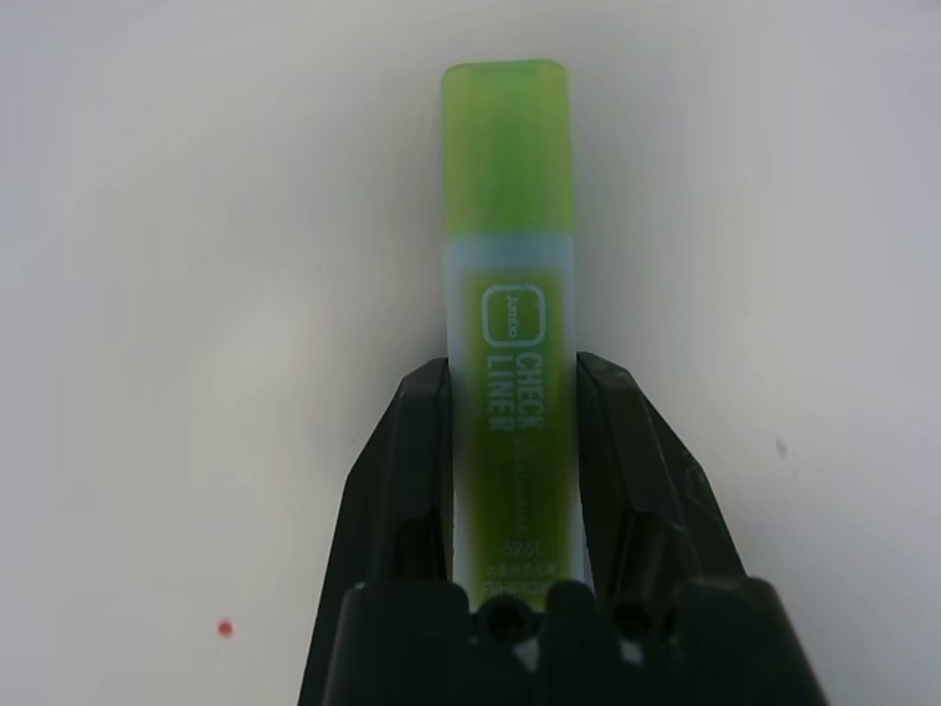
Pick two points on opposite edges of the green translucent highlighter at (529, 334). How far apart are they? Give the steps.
True size ≈ 2.3 cm
Endpoints: (449, 336), (574, 333)
Size in the image = √((574 − 449)² + (336 − 333)²) = 125 px
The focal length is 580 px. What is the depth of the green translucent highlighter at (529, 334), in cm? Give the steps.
Distance from the camera = focal length × true size ÷ size in the image = 580 × 2.3 ÷ 125 = 10.7 cm
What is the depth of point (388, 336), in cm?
14.8
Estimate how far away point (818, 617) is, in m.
0.130
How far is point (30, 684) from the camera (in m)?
0.171
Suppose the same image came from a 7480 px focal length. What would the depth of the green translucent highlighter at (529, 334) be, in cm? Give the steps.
Distance from the camera = focal length × true size ÷ size in the image = 7480 × 2.3 ÷ 125 = 137.6 cm
